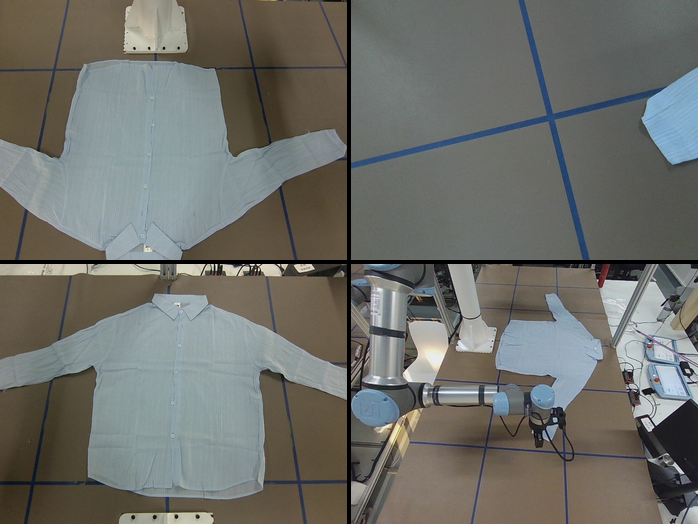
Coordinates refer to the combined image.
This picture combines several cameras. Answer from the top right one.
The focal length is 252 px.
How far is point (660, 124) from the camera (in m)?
0.38
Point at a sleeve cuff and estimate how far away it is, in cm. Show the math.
Position in the image: (676, 124)
Endpoints: (669, 85), (669, 162)
Span in pixels = 162 - 85 = 77 px
Physical span ~ 11.7 cm
Distance from the camera = focal length * physical span / span in pixels = 252 * 11.7 / 77 = 38.3 cm
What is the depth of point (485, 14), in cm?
42.9
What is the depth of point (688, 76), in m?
0.38
